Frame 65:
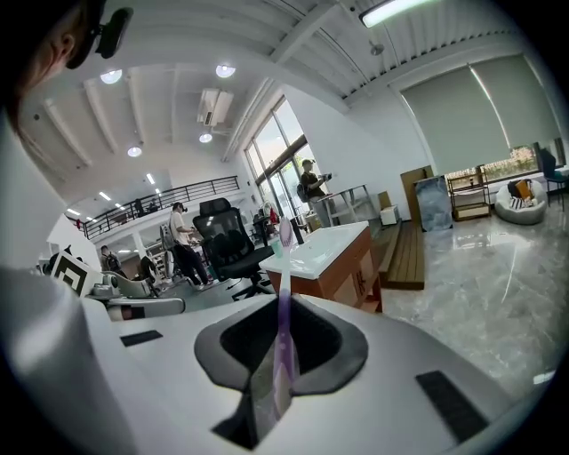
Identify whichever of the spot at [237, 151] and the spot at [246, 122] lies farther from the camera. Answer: The spot at [237, 151] is further.
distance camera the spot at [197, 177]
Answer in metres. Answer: Maybe 5.03 m.
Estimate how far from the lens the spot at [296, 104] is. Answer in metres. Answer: The camera is 2.88 m from the spot at [296, 104].
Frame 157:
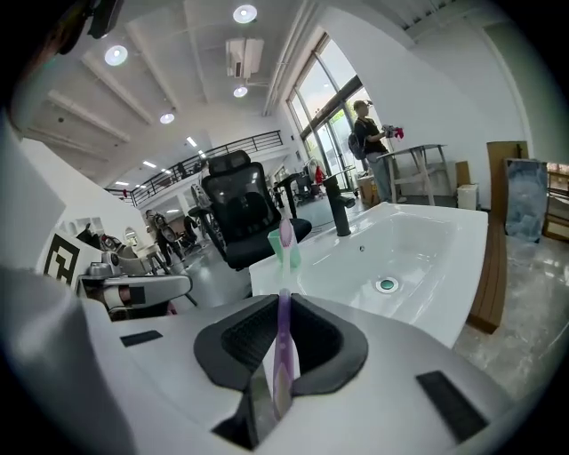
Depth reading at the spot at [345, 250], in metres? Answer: About 0.33 m from the camera.
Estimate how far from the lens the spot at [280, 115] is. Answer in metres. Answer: Depth: 4.64 m.
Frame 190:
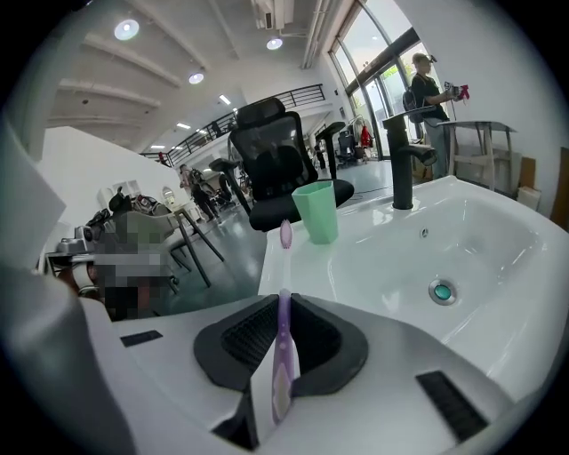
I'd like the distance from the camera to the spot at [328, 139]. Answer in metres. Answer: The depth is 0.62 m.
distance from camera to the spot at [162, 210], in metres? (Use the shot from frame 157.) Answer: Its depth is about 4.07 m.
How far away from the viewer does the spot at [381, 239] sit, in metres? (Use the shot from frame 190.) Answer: It's about 0.18 m away.
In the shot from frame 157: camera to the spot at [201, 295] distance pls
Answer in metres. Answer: 1.22 m from the camera.
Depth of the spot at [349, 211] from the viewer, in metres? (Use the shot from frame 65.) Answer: Roughly 1.83 m.
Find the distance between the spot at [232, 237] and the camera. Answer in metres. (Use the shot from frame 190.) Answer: The spot at [232, 237] sits about 1.76 m away.
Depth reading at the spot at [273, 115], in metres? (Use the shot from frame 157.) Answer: Estimated at 4.98 m.
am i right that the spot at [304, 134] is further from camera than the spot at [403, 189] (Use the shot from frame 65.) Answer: Yes.
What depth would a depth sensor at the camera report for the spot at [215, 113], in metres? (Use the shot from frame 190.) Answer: 3.82 m or so.
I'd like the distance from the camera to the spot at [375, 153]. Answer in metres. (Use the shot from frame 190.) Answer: Roughly 3.24 m from the viewpoint.
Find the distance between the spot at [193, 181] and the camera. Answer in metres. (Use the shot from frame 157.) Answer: The camera is 4.43 m from the spot at [193, 181].
